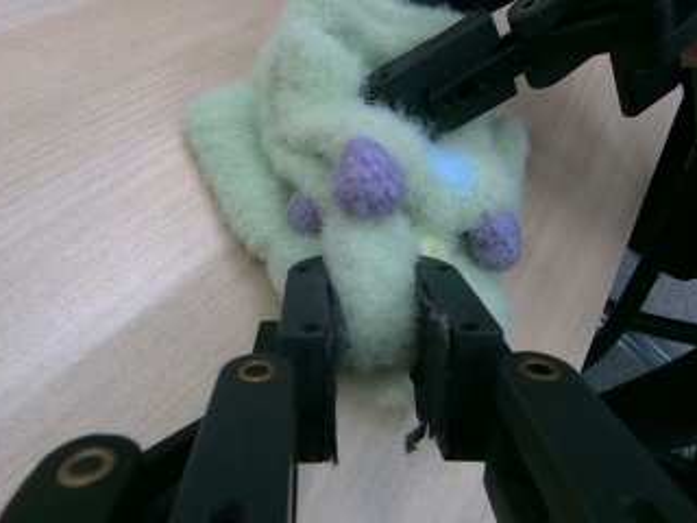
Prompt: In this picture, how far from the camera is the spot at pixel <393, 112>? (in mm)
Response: 106 mm

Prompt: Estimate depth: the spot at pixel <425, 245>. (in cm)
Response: 10 cm

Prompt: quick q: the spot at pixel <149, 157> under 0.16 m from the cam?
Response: Yes

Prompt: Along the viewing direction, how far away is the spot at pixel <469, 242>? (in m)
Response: 0.11 m

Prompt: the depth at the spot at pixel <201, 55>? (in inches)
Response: 6 in

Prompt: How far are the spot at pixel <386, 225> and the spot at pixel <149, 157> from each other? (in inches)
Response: 3 in

